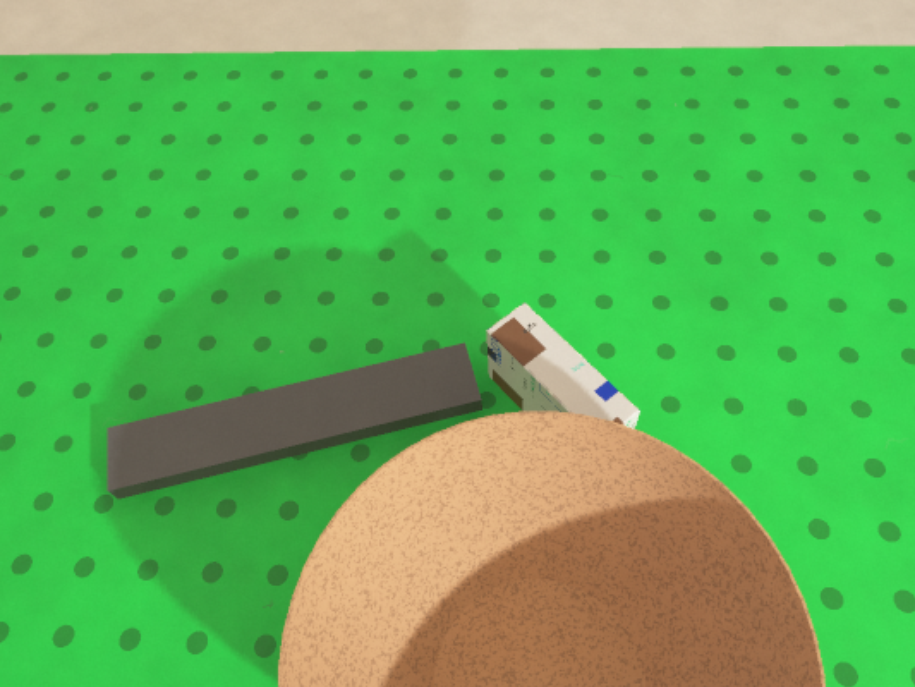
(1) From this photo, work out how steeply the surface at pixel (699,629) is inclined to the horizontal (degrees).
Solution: 54
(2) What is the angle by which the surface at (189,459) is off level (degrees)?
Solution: 0
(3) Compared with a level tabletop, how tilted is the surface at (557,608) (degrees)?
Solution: 0
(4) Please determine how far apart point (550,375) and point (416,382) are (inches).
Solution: 2.9
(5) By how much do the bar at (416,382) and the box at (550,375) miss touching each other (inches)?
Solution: 0.3
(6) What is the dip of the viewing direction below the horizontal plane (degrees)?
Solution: 59
